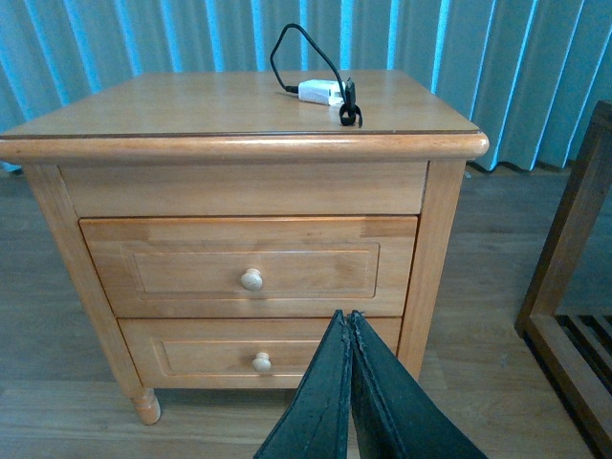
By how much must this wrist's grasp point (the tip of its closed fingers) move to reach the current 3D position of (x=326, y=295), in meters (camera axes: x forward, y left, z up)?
(0.365, -0.016, -0.051)

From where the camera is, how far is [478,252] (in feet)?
3.442

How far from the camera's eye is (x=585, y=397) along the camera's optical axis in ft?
2.005

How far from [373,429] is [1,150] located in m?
0.432

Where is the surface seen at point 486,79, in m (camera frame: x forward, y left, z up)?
(1.435, -0.682, 0.588)

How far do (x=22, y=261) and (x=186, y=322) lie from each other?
2.715 ft

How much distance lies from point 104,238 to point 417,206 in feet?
1.128

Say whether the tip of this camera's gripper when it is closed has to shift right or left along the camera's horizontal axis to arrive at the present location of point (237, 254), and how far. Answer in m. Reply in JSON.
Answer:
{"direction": "left", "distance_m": 0.086}

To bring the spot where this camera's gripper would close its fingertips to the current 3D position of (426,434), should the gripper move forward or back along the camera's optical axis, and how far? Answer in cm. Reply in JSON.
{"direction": "back", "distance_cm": 4.0}

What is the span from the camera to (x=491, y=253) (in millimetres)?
1045

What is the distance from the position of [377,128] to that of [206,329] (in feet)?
1.085

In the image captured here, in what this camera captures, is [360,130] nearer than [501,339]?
Yes

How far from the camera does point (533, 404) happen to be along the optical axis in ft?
2.166

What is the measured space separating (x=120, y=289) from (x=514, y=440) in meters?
0.639

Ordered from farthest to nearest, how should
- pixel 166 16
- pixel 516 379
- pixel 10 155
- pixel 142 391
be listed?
1. pixel 166 16
2. pixel 516 379
3. pixel 142 391
4. pixel 10 155

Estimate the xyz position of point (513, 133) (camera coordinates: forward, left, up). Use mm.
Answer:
(1534, -837, 411)

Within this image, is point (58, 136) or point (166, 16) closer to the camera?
point (58, 136)

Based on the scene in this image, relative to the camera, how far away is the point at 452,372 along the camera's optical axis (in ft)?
2.359

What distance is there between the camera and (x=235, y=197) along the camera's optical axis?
15.65 inches

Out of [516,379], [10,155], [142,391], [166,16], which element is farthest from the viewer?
[166,16]

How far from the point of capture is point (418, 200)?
40.0 cm

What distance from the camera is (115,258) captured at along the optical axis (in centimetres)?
43.5

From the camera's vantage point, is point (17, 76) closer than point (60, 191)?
No

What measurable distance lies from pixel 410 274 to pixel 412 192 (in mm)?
108

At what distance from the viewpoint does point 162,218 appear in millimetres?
411

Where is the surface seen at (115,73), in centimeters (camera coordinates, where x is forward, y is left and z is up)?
(138.3, 70.2, 59.2)

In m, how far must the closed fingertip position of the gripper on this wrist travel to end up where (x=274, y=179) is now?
0.300
